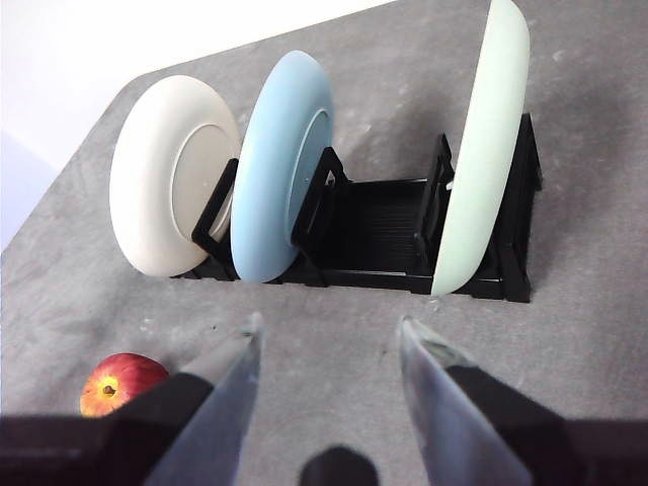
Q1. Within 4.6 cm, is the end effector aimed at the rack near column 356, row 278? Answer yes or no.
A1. no

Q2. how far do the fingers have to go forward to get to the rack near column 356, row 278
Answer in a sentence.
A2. Along the tool axis, the rack near column 356, row 278 sits beyond the tool tip by 0.251 m.

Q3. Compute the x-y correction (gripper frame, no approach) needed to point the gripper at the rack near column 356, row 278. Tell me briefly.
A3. You'd move 0.023 m to the right and 0.105 m down.

